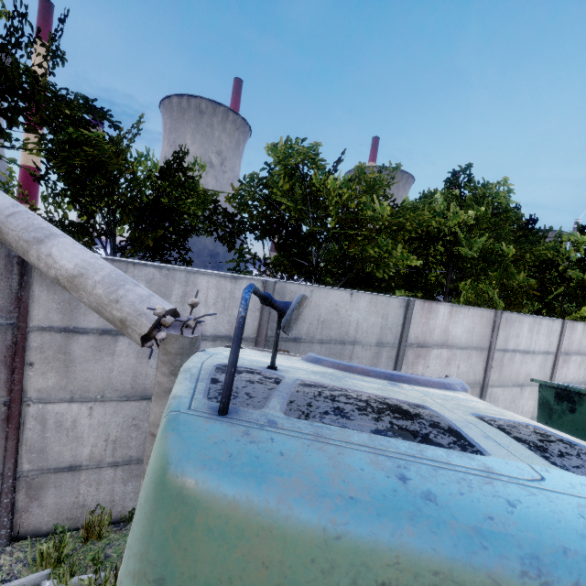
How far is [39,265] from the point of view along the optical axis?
2902 millimetres

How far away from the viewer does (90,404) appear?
3771mm

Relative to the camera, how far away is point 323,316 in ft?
16.3

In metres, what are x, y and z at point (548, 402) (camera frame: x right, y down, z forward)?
(2.06, 0.88, 2.37)

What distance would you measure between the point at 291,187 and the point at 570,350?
9.14m

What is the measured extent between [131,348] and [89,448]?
56.2 inches

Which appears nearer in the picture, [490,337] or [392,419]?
[392,419]

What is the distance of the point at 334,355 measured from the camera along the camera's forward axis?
16.9 ft

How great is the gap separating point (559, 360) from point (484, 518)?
10452 millimetres

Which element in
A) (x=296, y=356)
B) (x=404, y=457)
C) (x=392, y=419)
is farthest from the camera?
(x=296, y=356)

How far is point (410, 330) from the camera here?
19.5ft

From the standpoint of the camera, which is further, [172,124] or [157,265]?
[172,124]

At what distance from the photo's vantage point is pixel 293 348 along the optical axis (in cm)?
483

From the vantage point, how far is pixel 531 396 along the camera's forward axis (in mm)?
7824

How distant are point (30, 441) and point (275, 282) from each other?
3.64 m

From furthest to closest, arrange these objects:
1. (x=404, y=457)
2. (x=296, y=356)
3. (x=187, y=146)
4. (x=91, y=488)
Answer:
(x=187, y=146) > (x=91, y=488) > (x=296, y=356) > (x=404, y=457)

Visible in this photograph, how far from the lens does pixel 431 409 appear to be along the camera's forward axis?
1.45 metres

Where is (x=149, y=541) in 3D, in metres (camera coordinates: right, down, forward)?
(-0.35, 0.61, 0.72)

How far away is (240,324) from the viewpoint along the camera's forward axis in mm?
983

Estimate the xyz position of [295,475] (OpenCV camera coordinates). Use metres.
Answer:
(0.01, 0.45, 0.72)

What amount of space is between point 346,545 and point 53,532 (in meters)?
5.29

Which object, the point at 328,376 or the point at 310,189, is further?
the point at 310,189

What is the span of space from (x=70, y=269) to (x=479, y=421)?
3.46 meters
